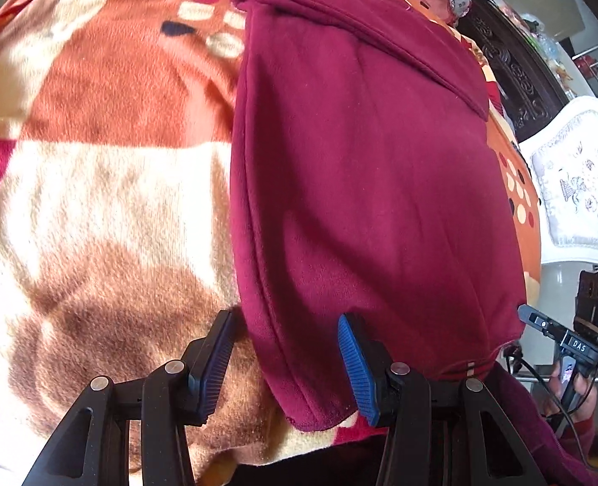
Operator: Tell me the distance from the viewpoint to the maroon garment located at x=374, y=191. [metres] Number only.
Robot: 0.162
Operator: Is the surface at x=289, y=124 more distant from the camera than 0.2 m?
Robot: No.
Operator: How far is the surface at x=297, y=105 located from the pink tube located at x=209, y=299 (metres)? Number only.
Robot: Pink tube not found.
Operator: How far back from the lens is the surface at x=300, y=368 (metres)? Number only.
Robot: 0.100
